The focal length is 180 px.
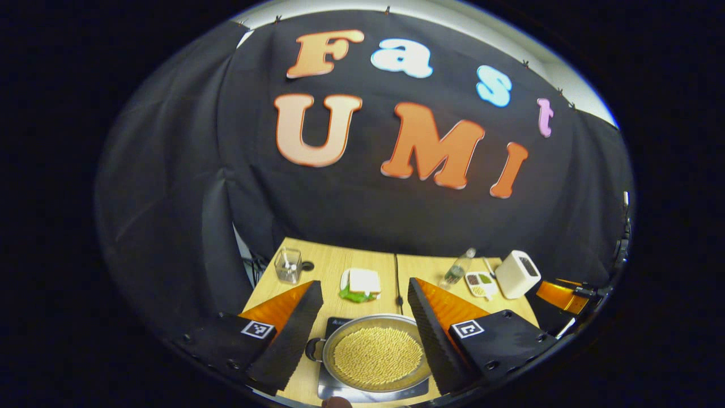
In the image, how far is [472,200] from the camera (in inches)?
24.74

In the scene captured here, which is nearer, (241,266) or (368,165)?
(368,165)

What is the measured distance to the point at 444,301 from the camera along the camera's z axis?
0.289 feet

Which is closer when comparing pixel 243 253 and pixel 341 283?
pixel 341 283

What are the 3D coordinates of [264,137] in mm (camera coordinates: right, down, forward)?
(-364, -288, 563)

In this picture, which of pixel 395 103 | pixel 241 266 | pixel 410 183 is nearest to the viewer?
pixel 395 103

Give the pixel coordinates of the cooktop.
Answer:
(334, 391)

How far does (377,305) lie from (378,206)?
40.1cm

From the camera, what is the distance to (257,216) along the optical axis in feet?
2.503

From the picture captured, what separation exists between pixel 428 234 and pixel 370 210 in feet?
0.940

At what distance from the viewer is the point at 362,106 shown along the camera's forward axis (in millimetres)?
482

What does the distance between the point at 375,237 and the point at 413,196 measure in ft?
0.840

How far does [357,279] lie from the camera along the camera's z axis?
22.37 inches

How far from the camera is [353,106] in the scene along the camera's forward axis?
1.583 ft

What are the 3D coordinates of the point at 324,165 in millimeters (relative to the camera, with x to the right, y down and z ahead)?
(-127, -157, 601)

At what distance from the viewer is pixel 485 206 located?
0.655 m

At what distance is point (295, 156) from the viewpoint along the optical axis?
0.587 m

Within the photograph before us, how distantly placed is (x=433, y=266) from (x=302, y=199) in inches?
25.45
